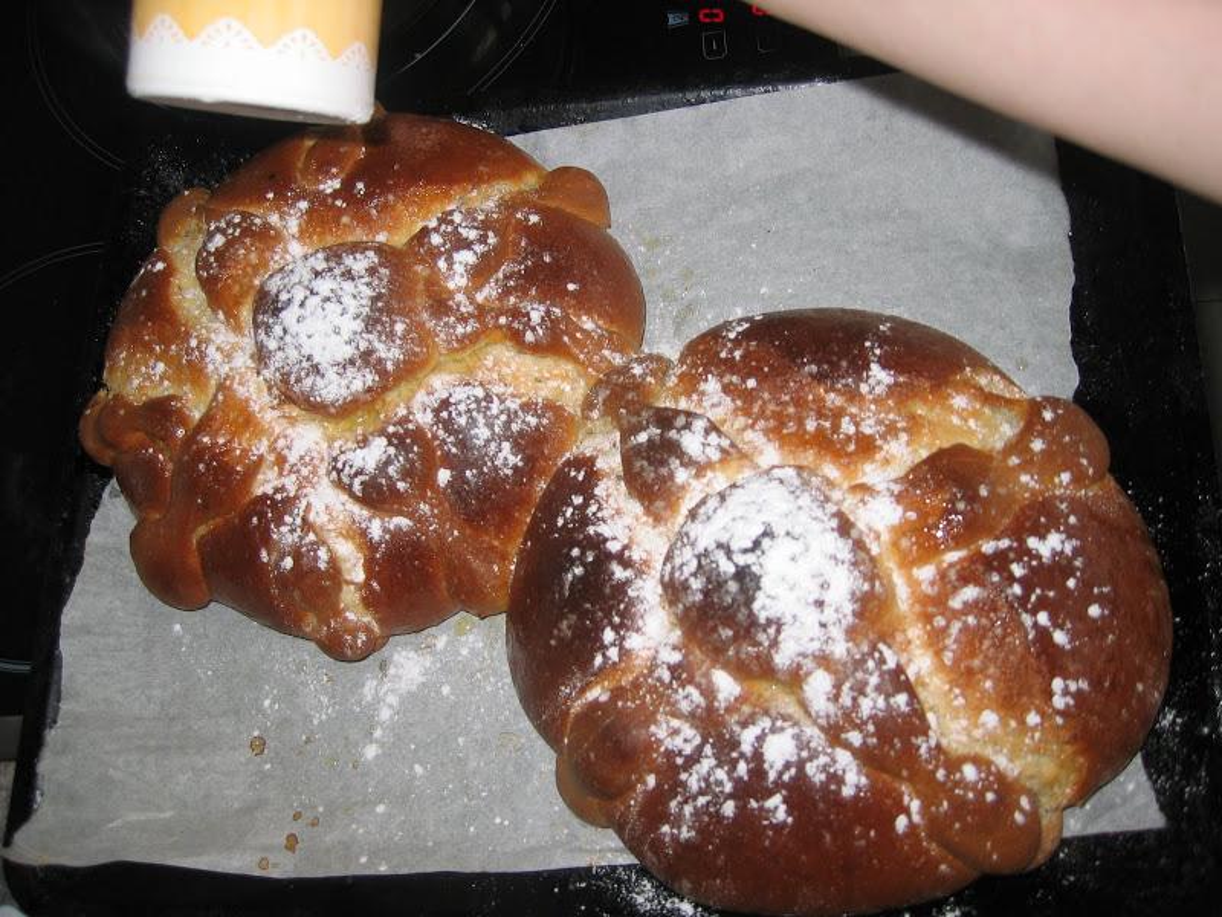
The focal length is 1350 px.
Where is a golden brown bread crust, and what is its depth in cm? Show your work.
Location: (361, 376)
Edges: (150, 587), (562, 170)
Size in the image = √((562 - 150)² + (587 - 170)²) = 586 px
Actual size ≈ 20.0 cm
Distance from the camera = focal length × actual size / size in the image = 1350 × 20.0 / 586 = 46.1 cm
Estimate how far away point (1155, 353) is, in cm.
47.7
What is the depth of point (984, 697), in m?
0.392
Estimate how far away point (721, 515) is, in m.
0.408
